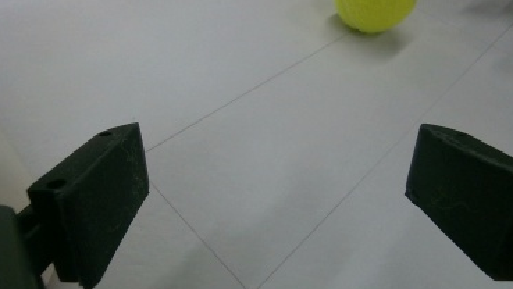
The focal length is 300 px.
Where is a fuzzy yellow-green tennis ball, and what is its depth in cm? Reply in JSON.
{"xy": [371, 14], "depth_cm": 22.7}
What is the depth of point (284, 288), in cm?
12.7
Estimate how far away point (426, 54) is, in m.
0.252
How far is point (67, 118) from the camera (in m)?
0.164
